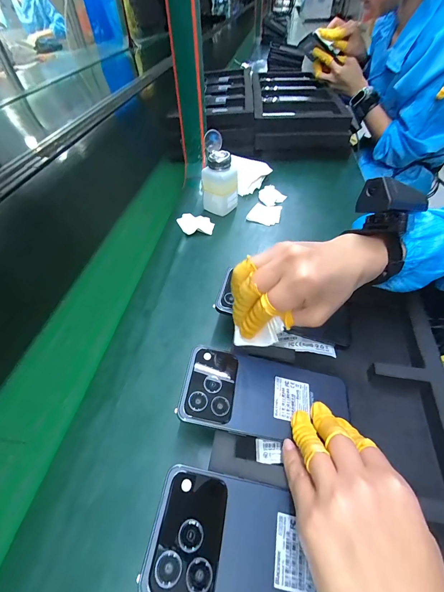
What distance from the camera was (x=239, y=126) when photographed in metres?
0.645

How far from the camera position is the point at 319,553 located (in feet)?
0.526

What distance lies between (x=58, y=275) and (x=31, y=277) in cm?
6.1

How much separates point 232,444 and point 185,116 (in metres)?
0.555

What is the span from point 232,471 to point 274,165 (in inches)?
23.67

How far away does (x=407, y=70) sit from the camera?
619 millimetres

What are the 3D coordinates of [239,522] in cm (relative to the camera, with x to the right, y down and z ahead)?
(1.3, 16.7, 20.5)

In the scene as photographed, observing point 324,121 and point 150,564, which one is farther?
point 324,121

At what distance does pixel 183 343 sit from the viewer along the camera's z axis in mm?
348

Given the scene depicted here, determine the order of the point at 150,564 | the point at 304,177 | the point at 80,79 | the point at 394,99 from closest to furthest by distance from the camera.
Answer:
the point at 150,564, the point at 304,177, the point at 394,99, the point at 80,79

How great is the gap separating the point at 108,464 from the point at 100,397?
0.220 ft

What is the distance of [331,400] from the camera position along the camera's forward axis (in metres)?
0.275

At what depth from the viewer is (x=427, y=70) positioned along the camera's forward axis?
592 mm

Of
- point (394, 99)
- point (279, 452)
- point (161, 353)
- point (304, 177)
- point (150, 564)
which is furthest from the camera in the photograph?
point (394, 99)

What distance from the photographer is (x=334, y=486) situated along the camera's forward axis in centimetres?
17.7

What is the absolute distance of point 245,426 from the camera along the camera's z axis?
0.807 ft

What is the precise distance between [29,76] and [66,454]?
2.433 metres

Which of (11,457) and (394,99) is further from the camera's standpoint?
(394,99)

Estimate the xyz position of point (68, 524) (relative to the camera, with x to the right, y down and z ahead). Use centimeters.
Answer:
(-13.0, 19.4, 23.7)

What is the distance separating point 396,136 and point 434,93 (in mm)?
106

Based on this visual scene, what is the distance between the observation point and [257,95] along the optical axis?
755 mm

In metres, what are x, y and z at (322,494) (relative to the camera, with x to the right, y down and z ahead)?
(0.065, 0.128, 0.179)

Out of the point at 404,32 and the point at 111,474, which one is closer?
the point at 111,474
